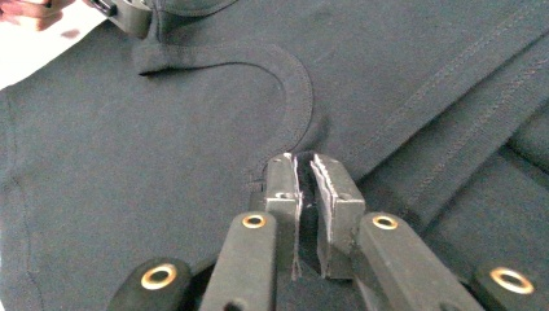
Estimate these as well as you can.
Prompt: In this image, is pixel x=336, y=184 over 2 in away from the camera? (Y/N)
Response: Y

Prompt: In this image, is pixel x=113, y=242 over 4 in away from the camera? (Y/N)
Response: Y

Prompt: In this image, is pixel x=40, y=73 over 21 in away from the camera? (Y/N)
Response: N

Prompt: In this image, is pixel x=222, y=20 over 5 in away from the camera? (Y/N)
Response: Y

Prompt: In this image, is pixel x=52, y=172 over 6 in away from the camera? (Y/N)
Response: Y

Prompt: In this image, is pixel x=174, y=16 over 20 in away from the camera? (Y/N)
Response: N

